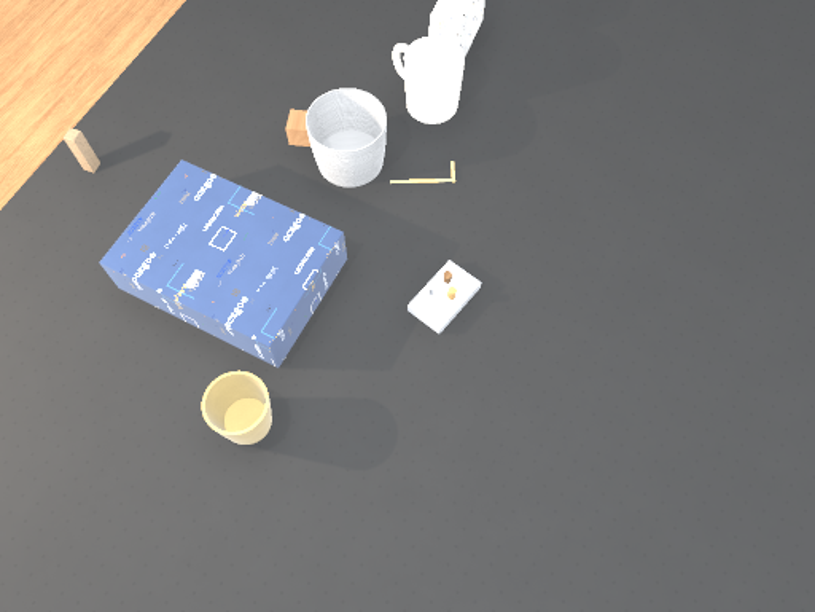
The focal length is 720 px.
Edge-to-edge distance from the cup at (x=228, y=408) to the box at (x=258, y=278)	3.2 cm
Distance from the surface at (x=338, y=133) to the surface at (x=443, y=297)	25.9 cm
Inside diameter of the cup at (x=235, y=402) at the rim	5.7 cm
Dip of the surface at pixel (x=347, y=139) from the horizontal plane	2°
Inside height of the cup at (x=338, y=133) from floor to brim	6.7 cm
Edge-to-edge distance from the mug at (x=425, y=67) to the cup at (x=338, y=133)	5.3 cm
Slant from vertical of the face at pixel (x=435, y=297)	88°
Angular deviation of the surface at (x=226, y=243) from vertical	90°
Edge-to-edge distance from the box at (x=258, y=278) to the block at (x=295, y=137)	10.8 cm
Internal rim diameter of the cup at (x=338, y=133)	8.8 cm
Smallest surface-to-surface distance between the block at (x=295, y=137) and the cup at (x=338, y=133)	0.7 cm
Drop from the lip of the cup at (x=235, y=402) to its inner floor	5.3 cm
